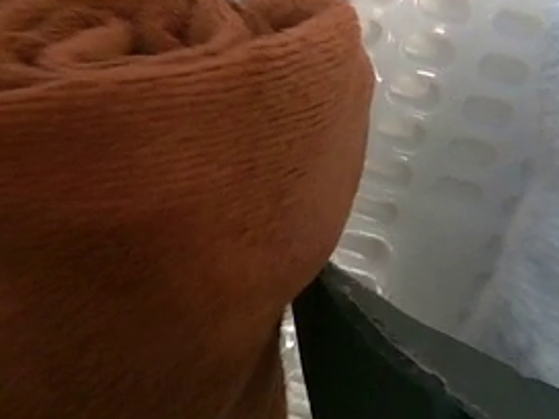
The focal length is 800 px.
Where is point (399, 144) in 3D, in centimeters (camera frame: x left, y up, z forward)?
(-2.6, 1.5, 18.3)

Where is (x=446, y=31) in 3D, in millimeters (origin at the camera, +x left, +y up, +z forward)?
(-35, 38, 175)

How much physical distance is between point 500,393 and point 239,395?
0.153 ft

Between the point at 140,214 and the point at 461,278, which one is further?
the point at 461,278

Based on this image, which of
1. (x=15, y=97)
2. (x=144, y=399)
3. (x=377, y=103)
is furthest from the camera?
(x=377, y=103)

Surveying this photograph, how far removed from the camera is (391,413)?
101 millimetres

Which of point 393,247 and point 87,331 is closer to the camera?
point 87,331

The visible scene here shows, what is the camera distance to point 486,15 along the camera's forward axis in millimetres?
174

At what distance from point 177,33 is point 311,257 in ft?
0.13

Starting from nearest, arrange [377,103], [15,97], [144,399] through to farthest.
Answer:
[15,97] → [144,399] → [377,103]

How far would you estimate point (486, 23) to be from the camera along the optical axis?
0.572 feet

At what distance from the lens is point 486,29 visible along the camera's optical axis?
175 mm

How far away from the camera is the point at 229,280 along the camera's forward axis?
0.369 ft

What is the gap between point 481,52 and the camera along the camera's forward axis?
6.94 inches

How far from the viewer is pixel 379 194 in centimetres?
18.7

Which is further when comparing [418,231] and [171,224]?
[418,231]

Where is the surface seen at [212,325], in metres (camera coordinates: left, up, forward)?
(0.010, -0.016, 0.114)

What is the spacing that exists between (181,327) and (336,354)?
0.03 metres

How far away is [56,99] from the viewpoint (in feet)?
0.31

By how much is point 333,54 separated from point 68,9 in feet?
0.15

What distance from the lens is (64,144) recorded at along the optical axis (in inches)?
3.79

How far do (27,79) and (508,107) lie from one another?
11.4cm
